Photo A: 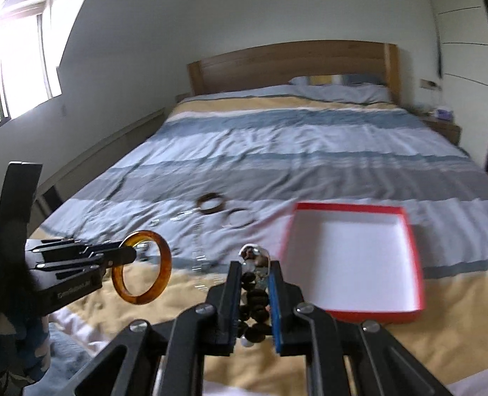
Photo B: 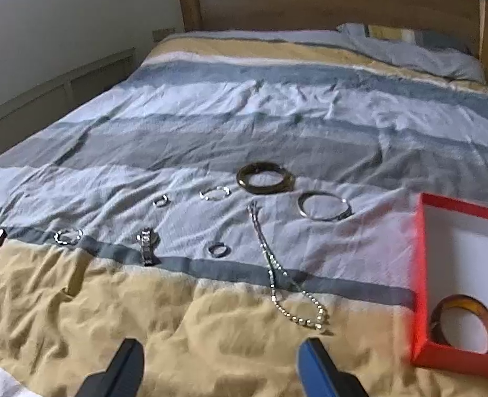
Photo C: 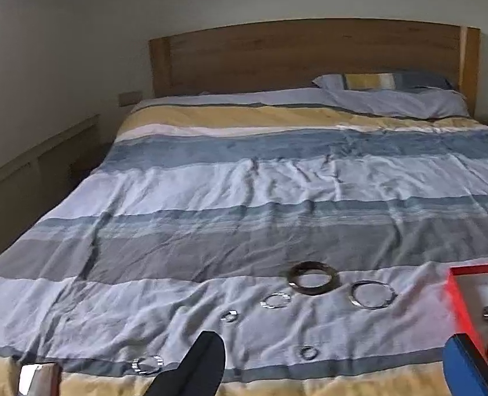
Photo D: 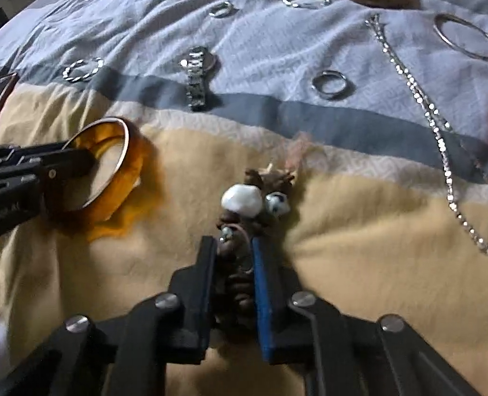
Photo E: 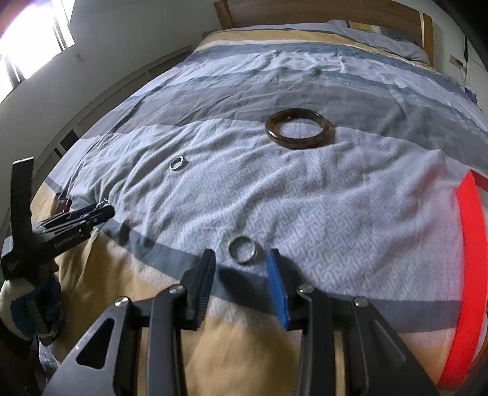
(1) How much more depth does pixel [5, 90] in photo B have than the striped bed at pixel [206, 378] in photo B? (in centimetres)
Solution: 96.1
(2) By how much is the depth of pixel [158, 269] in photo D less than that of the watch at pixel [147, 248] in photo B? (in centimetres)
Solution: 23.4
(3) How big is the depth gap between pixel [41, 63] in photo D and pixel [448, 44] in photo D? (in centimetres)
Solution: 9.4
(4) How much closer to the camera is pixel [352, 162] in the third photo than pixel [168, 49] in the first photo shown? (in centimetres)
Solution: 69.5
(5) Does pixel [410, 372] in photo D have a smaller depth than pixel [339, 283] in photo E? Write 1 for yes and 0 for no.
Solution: 1
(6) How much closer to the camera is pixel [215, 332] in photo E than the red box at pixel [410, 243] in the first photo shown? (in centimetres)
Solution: 15.3
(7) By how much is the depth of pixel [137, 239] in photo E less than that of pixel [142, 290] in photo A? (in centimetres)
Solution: 17.1
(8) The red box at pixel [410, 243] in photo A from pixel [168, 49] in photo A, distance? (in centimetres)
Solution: 238.4
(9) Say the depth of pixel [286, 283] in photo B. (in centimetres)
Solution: 29.0
